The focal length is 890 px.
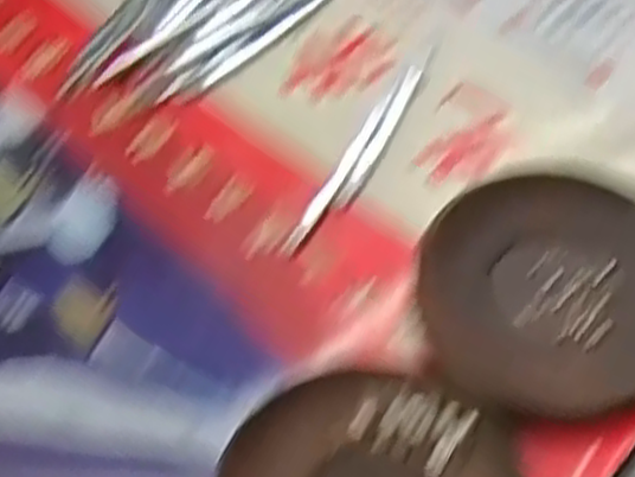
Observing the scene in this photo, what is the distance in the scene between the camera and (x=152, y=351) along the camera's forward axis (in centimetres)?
38.5

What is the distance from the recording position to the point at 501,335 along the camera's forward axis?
36.0 cm

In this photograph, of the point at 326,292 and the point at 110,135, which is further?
the point at 110,135

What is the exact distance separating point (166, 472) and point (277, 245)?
11.1cm

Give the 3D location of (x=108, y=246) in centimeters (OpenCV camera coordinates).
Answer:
(-9.6, 0.4, 41.3)

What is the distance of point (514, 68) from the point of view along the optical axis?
1.441ft

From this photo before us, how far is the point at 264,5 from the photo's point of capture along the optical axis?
47.4 cm

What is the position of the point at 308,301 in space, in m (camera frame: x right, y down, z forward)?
(-0.004, 0.028, 0.386)

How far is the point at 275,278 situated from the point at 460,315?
85 mm

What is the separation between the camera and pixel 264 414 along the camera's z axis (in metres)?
0.361

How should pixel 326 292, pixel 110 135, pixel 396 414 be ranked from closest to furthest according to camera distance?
pixel 396 414
pixel 326 292
pixel 110 135

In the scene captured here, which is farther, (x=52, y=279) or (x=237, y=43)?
(x=237, y=43)

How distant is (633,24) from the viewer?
1.455ft

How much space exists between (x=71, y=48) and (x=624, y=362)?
0.322 m

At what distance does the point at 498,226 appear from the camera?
38.5cm

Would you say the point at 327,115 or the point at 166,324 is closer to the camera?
the point at 166,324

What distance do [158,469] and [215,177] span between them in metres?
0.141

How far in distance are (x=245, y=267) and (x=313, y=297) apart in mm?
35

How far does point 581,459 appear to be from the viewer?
1.089ft

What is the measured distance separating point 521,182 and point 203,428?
174 millimetres

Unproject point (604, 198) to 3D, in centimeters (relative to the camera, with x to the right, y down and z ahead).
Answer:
(12.6, -1.7, 38.3)

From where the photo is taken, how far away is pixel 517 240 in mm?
382

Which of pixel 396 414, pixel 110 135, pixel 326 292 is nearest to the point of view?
pixel 396 414
